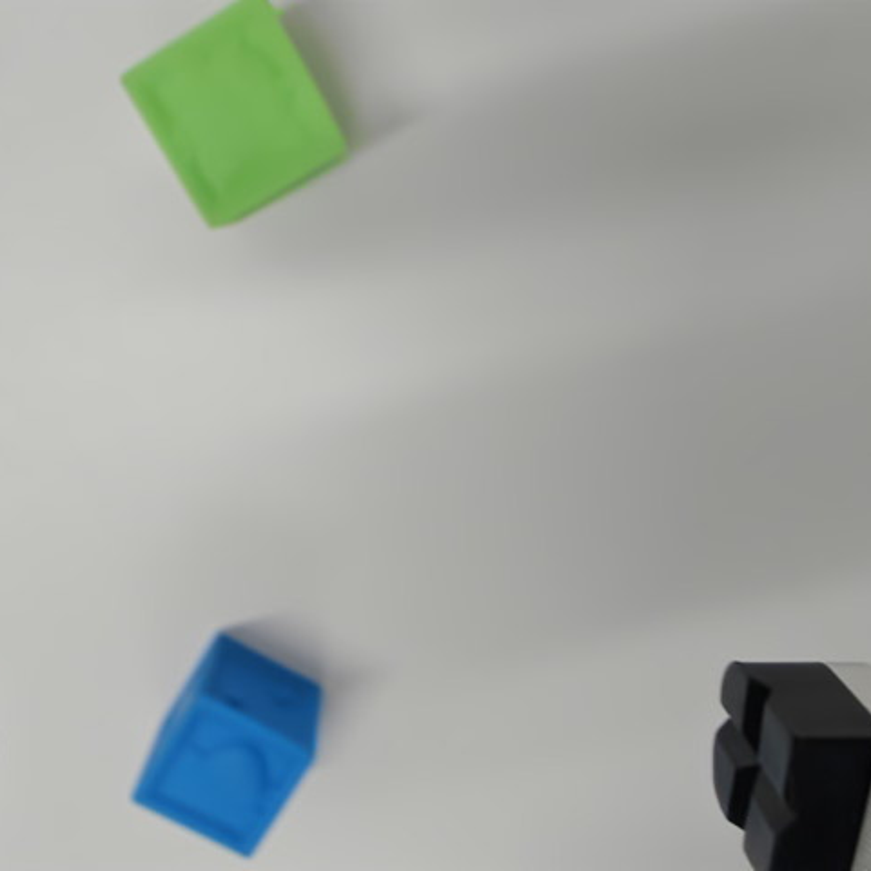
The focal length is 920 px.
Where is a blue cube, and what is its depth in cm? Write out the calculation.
Position in the image: (233, 753)
Edges: (191, 828), (279, 664)
Span in the image = sqrt((279 - 191)^2 + (828 - 664)^2) = 186 px
True span: about 7.3 cm
Depth = focal length * true span / span in the image = 920 * 7.3 / 186 = 36.1 cm
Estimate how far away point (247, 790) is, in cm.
35.7
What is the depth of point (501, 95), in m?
0.34
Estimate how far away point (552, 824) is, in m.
0.42
